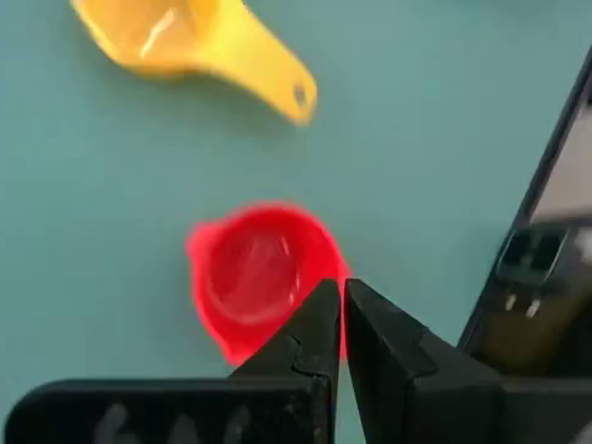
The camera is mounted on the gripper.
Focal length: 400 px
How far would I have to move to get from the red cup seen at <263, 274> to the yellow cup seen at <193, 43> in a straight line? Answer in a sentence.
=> The actual distance between the red cup seen at <263, 274> and the yellow cup seen at <193, 43> is close to 13.3 cm.
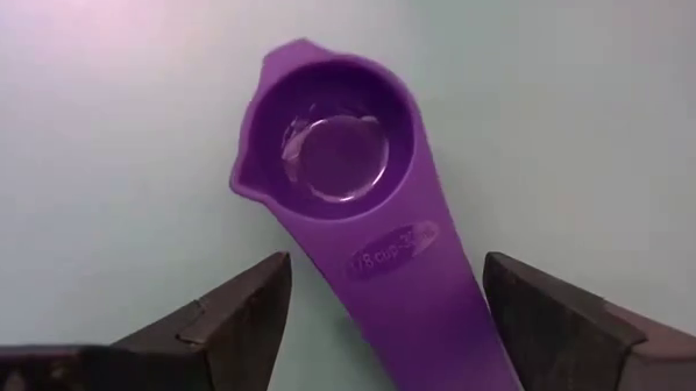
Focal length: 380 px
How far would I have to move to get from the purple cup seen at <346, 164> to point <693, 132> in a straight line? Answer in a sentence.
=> The actual distance between the purple cup seen at <346, 164> and point <693, 132> is close to 11.6 cm.
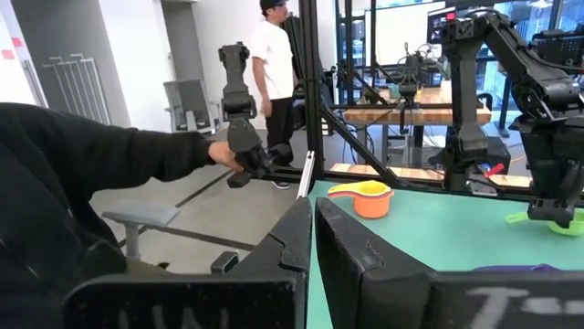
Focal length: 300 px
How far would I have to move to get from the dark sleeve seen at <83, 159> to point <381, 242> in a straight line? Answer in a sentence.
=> The actual distance between the dark sleeve seen at <83, 159> and point <381, 242> is close to 61.0 cm.
